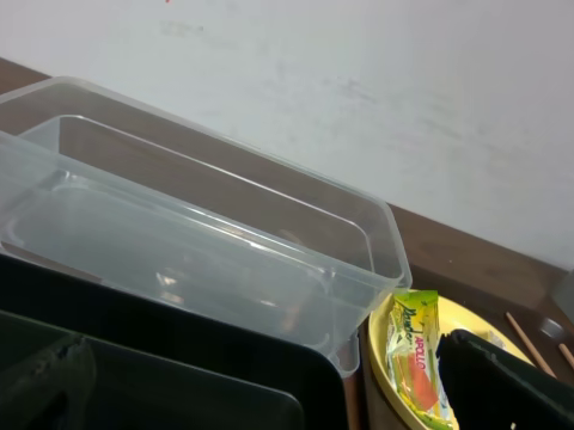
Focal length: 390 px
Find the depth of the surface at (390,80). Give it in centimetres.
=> 54.6 cm
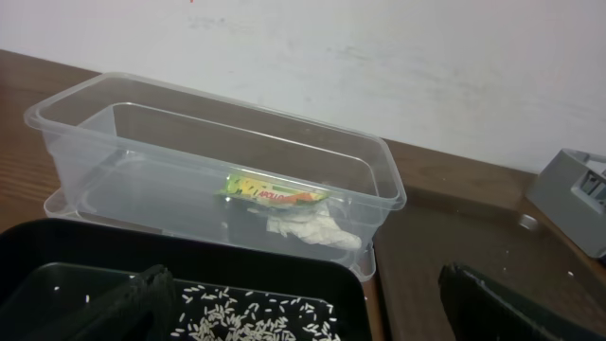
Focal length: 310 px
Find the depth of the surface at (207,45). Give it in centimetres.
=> 53.5 cm
